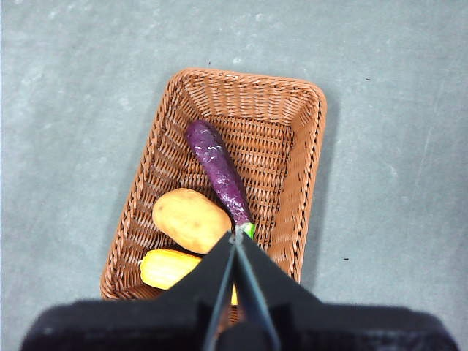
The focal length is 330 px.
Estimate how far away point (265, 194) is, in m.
0.404
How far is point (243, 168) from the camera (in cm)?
41.7
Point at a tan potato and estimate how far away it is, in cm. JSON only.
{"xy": [190, 219], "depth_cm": 33.7}
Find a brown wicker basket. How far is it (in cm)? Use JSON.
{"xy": [257, 157], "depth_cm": 42.4}
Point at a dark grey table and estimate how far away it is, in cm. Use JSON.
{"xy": [66, 110], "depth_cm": 48.2}
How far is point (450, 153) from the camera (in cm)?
40.6
